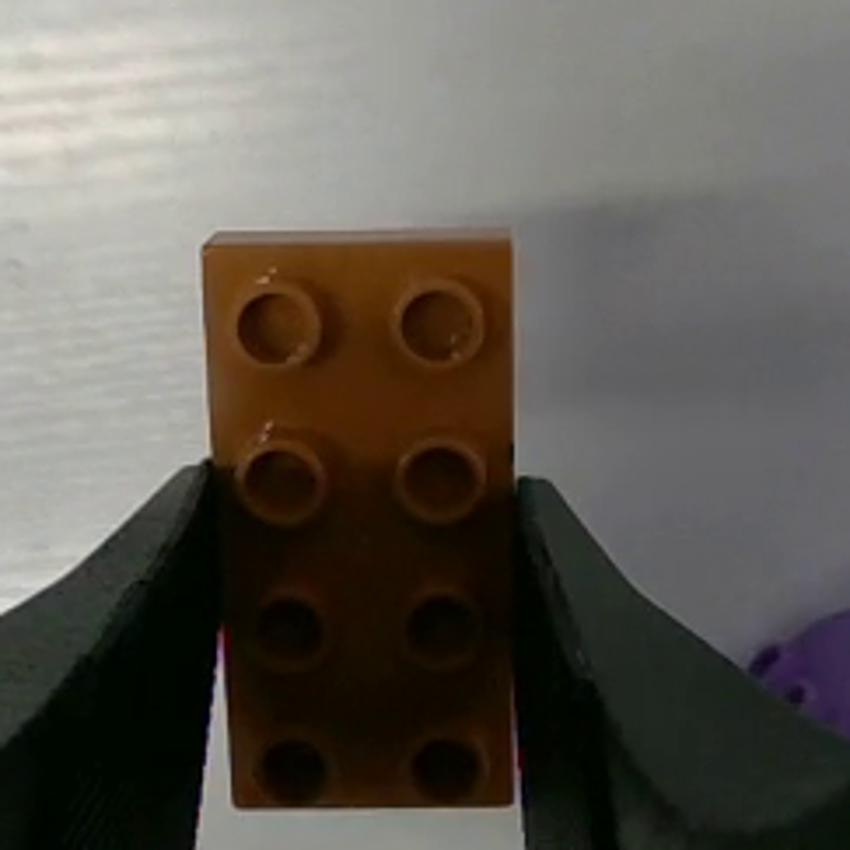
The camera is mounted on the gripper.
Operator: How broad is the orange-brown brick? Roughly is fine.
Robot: 3 cm
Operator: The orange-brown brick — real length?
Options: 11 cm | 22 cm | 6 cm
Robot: 6 cm
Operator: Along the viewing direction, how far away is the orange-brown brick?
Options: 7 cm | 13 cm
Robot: 13 cm
